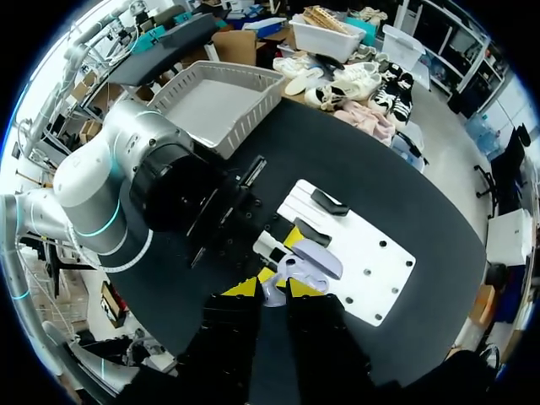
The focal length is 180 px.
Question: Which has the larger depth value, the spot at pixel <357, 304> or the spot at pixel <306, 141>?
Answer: the spot at pixel <306, 141>

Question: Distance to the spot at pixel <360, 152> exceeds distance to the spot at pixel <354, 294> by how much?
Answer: ~2.7in

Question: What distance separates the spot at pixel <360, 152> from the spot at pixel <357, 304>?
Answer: ~12.2in

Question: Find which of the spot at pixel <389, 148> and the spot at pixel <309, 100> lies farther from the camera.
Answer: the spot at pixel <309, 100>

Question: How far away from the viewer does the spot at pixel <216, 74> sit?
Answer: ~15.9in

